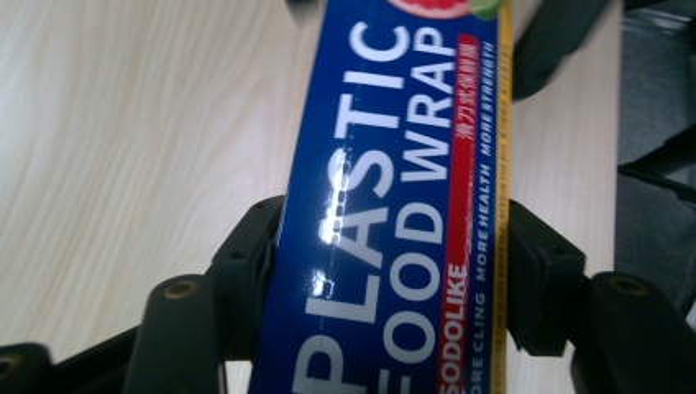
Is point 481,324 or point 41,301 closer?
point 481,324

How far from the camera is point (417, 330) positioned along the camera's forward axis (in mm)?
72

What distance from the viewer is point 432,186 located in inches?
3.02

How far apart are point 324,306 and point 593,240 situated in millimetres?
225

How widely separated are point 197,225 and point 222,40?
0.121 metres

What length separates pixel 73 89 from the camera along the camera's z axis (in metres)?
0.211

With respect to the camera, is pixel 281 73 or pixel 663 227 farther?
pixel 663 227

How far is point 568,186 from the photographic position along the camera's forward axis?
235 millimetres

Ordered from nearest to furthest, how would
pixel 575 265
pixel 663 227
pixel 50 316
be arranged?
pixel 575 265, pixel 50 316, pixel 663 227

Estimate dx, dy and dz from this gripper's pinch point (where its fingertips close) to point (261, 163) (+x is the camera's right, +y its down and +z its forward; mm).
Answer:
(-62, -28, 102)

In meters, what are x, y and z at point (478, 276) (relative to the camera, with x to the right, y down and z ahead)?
(0.028, 0.017, 0.075)

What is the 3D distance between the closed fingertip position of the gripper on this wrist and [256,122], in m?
0.137

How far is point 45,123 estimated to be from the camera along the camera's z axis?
0.674ft

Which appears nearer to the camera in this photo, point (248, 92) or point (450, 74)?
point (450, 74)

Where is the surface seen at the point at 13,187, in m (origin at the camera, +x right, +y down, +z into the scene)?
(-0.186, -0.005, 0.197)

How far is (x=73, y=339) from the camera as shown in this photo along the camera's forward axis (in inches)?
7.29

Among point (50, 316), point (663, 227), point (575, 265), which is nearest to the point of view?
point (575, 265)

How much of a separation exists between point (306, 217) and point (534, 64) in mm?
74

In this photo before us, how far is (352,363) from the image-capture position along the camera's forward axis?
7.1cm

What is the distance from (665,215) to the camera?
383mm

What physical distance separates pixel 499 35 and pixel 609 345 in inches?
2.64

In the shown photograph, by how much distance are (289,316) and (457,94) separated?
60 mm

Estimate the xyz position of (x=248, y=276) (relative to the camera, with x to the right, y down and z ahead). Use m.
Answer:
(-0.020, 0.016, 0.071)

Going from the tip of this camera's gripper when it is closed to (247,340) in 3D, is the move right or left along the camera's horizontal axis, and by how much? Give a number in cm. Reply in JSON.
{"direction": "left", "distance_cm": 3.1}

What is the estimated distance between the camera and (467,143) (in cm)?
7.8

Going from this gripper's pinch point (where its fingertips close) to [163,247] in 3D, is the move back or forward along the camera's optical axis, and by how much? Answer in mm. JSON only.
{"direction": "forward", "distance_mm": 86}

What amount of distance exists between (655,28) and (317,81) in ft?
4.218
